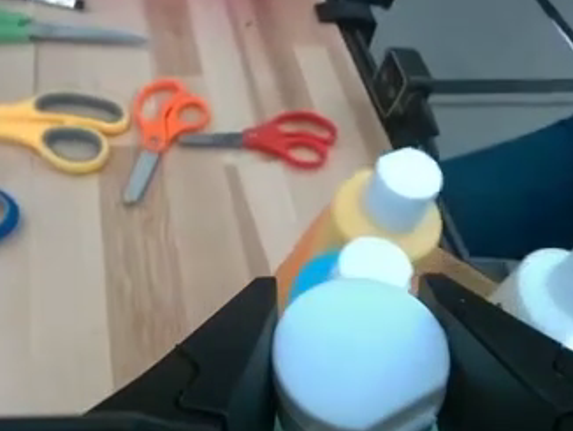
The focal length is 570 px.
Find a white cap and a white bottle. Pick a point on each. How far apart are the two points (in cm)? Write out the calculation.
White cap: pixel (406, 182), depth ~ 22.6 cm
White bottle: pixel (566, 289), depth ~ 22.6 cm
Gap in the image plane ~ 7.7 cm
Depth gap = 22.6 - 22.6 = 0.0 cm
Total distance = sqrt(gap in the image plane**2 + depth gap**2) = sqrt(7.7**2 + 0.0**2) = 7.7 cm
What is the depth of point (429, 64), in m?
2.001
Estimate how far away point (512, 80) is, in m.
2.043
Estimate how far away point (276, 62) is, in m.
0.517
